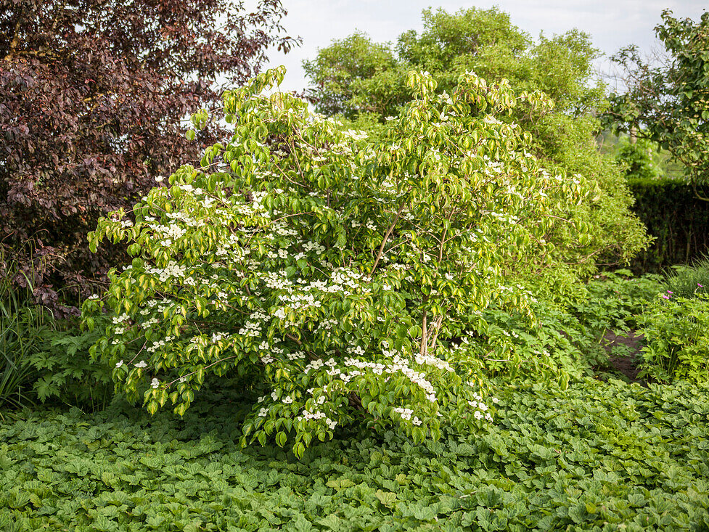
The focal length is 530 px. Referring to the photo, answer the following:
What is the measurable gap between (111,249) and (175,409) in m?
2.52

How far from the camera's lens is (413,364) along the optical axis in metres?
3.13

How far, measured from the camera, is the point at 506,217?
336 centimetres

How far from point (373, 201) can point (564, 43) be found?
665 centimetres

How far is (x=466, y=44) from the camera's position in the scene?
8578mm

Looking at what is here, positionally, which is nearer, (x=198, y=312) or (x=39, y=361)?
(x=198, y=312)

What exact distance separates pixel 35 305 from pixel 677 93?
8402mm

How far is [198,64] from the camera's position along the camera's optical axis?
5.20 metres

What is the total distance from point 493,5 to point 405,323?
23.8ft

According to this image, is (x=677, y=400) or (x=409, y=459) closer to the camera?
(x=409, y=459)

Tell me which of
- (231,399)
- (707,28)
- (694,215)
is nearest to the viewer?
(231,399)

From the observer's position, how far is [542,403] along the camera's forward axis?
391 cm

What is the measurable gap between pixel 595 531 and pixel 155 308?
2673mm

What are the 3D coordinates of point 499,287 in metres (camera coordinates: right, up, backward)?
(0.97, -0.15, -3.60)

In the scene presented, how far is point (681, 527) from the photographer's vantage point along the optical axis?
226 cm

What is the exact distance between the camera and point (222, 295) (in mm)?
2982

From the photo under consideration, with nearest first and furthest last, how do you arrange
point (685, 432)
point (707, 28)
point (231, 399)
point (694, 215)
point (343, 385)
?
point (343, 385), point (685, 432), point (231, 399), point (707, 28), point (694, 215)

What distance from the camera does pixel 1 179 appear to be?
3999mm

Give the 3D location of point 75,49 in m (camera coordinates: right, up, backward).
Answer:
(-2.39, 1.86, -4.49)

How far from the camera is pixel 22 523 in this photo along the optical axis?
238cm

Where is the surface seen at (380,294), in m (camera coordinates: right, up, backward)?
(0.14, -0.16, -2.95)

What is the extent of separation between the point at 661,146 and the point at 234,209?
25.8 feet
